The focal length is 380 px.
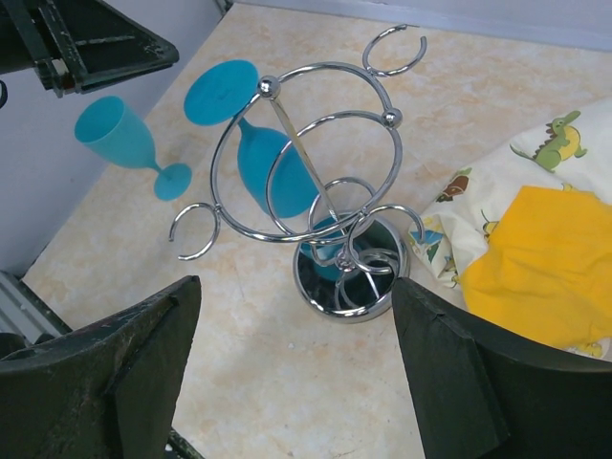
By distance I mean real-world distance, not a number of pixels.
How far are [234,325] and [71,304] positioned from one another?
30.6 centimetres

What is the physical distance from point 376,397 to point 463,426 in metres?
0.354

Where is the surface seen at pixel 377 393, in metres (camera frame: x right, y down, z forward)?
(0.079, 0.177, 0.411)

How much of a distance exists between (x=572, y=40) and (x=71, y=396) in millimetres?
674

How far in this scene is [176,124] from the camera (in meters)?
0.699

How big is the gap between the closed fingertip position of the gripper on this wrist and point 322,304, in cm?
31.3

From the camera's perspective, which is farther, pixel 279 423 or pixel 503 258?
pixel 279 423

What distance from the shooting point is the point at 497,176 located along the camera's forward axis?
1.373ft

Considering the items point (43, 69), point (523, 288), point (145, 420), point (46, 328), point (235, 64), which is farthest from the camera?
point (46, 328)

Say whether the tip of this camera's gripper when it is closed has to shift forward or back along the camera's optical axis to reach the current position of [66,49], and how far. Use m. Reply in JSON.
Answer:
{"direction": "forward", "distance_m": 0.103}

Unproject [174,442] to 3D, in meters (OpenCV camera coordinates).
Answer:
(-0.163, 0.260, 0.459)

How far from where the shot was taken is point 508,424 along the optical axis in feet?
0.221

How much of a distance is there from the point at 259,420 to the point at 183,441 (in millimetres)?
105

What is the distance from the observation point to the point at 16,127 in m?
0.629

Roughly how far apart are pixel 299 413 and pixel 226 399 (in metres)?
0.098

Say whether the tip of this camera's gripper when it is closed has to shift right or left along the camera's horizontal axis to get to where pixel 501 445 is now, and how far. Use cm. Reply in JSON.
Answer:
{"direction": "right", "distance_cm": 4.1}

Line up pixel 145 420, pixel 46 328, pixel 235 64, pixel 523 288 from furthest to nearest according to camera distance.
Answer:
pixel 46 328 > pixel 523 288 > pixel 235 64 > pixel 145 420

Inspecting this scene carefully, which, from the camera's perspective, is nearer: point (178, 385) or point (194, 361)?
point (178, 385)

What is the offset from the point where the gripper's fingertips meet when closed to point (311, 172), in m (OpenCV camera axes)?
(0.008, -0.068, 0.148)

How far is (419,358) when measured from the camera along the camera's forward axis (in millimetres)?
115

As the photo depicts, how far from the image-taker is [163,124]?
0.712 m

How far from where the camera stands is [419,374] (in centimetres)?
11.5

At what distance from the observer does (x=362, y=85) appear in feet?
1.957

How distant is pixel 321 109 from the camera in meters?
0.603

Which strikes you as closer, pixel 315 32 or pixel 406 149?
pixel 406 149

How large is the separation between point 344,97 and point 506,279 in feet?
1.224

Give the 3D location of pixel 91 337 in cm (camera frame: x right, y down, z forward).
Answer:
(-4.9, 2.4, 8.5)
